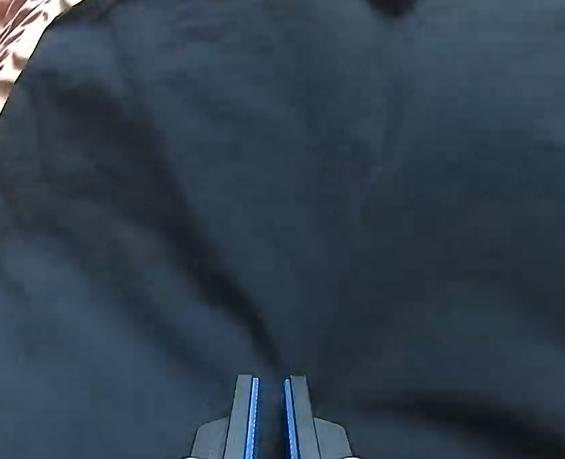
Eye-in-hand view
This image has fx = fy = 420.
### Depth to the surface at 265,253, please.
Estimated at 0.15 metres.

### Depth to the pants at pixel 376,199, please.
Estimated at 0.14 metres.

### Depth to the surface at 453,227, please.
Estimated at 0.13 metres.

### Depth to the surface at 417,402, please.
Estimated at 0.12 metres.

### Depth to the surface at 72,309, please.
Estimated at 0.16 metres.

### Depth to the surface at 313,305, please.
Estimated at 0.14 metres.

